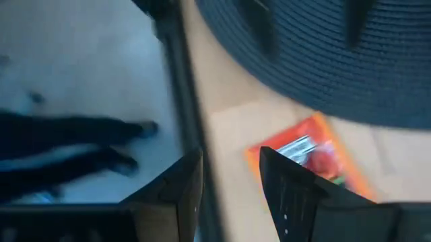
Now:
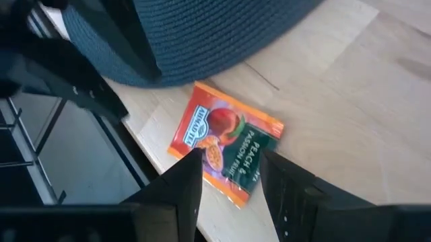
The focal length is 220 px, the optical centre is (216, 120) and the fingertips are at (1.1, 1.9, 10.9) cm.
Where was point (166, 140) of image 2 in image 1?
[244, 140]
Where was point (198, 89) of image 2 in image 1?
[314, 121]
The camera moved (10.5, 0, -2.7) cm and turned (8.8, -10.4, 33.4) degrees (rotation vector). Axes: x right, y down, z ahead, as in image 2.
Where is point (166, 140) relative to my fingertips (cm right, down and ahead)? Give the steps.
Match in image 1: (244, 140)
Lens distortion: small
Corrected for the turn = (244, 140) rotated by (-8.8, 10.4, -33.4) degrees = (302, 143)
Parallax in x = 302 - 166 = 136 px
Pixels from centre = 302 - 216 = 86 px
Depth = (focal length · move right - pixels from centre · move ahead) / parallax = (220 · 10.5 - 86 · (-2.7)) / 136 = (2310 - (-232.2)) / 136 = 2542.2 / 136 = 18.7 cm
Right of the camera = (x - centre x) · depth / focal length = (166 - 216) · 18.7 / 220 = -4.2 cm
Down from the camera = (y - centre y) · depth / focal length = (140 - 120) · 18.7 / 220 = 1.7 cm
Offset = (right, down, depth) - fingertips = (-4.2, 1.7, 18.7) - (1.1, 1.9, 10.9) = (-5.3, -0.2, 7.8) cm
Between the fingers? no
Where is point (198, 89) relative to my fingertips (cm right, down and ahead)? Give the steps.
Match in image 1: (314, 121)
Lens distortion: small
Corrected for the turn = (314, 121) rotated by (-8.8, 10.4, -33.4) degrees = (356, 83)
Parallax in x = 356 - 198 = 158 px
Pixels from centre = 356 - 216 = 140 px
Depth = (focal length · move right - pixels from centre · move ahead) / parallax = (220 · 10.5 - 140 · (-2.7)) / 158 = (2310 - (-378)) / 158 = 2688 / 158 = 17.0 cm
Right of the camera = (x - centre x) · depth / focal length = (198 - 216) · 17.0 / 220 = -1.4 cm
Down from the camera = (y - centre y) · depth / focal length = (89 - 120) · 17.0 / 220 = -2.4 cm
Offset = (right, down, depth) - fingertips = (-1.4, -2.4, 17.0) - (1.1, 1.9, 10.9) = (-2.5, -4.3, 6.1) cm
Between the fingers? no
